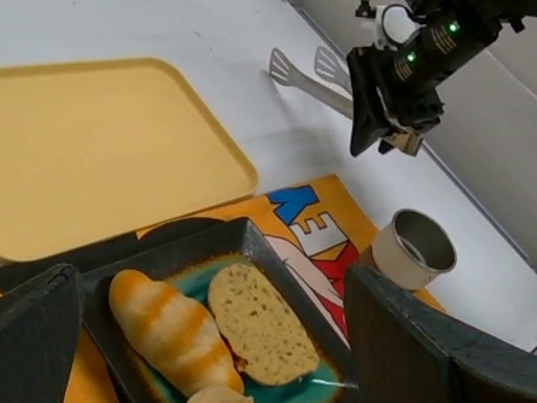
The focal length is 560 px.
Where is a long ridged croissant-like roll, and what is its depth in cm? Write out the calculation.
Pixel: (171, 329)
Edges: (149, 363), (205, 307)
Size in the image = √((205 − 149)² + (363 − 307)²) = 79 px
Physical size ≈ 5.9 cm
Depth = focal length × physical size ÷ size in the image = 560 × 5.9 ÷ 79 = 41.8 cm
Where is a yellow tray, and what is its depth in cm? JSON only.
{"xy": [61, 156], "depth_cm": 52.0}
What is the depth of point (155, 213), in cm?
52.8
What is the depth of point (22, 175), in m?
0.487
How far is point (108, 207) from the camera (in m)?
0.507
